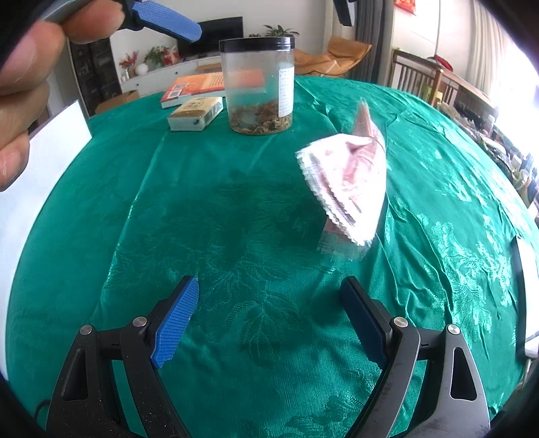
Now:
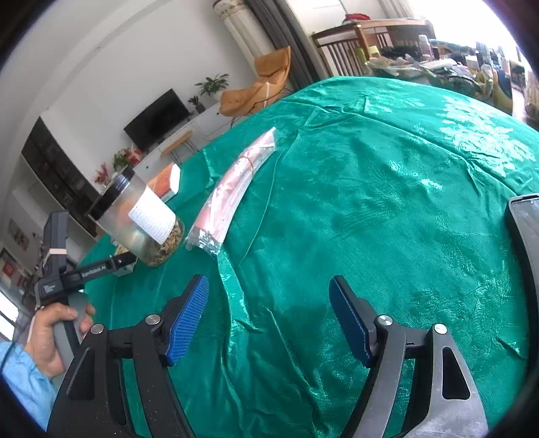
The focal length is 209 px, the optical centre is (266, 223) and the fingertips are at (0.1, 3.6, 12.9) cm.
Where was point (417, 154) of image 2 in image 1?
[475, 181]
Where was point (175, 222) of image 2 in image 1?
[291, 111]
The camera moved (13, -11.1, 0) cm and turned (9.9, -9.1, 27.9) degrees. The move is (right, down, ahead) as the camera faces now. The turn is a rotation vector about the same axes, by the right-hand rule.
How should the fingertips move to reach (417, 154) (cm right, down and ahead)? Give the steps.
In image 1: (475, 181)
Lens distortion: too large to triangulate
Depth by eye: about 16.1 cm
Right of the camera: about 15.1 cm
Down from the camera: about -6.9 cm
From the fingertips = (right, down, depth) - fingertips = (15.1, -6.9, 16.1) - (0.1, 3.6, 12.9) = (15.0, -10.5, 3.2) cm
Between the fingers? no
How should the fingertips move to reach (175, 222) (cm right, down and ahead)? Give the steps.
In image 1: (291, 111)
Lens distortion: significant, but it mostly cancels in the depth
Without the rotation = (291, 111) rotated by (-9.9, 9.1, -27.9) degrees = (277, 145)
Shift in x = 277 - 175 = 102 px
Pixels from centre = 277 - 266 = 11 px
Depth = (focal length * move right - pixels from centre * move ahead) / shift = (209 * 13 - 11 * 0) / 102 = (2717 - 0) / 102 = 2717 / 102 = 26.6 cm
Right of the camera: about -12.5 cm
Down from the camera: about -0.1 cm
From the fingertips = (right, down, depth) - fingertips = (-12.5, -0.1, 26.6) - (0.1, 3.6, 12.9) = (-12.6, -3.7, 13.7) cm
Between the fingers? no
